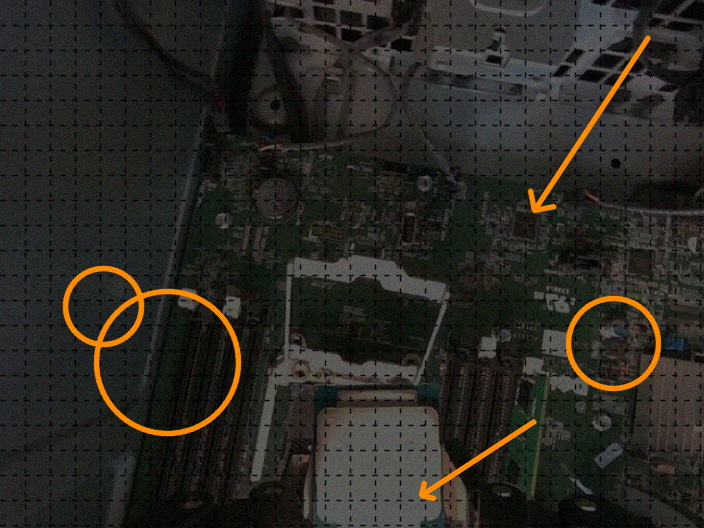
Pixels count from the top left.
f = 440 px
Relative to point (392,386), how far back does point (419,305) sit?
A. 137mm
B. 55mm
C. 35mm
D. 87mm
B.
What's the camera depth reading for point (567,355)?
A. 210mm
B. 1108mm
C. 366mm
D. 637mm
A.
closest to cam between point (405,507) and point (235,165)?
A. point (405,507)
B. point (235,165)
A.
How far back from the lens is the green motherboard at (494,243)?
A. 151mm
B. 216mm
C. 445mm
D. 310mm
B.
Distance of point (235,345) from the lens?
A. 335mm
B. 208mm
B.
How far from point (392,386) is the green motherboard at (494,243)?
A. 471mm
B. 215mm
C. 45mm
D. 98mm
D.
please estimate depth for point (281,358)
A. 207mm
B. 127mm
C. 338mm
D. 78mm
A.
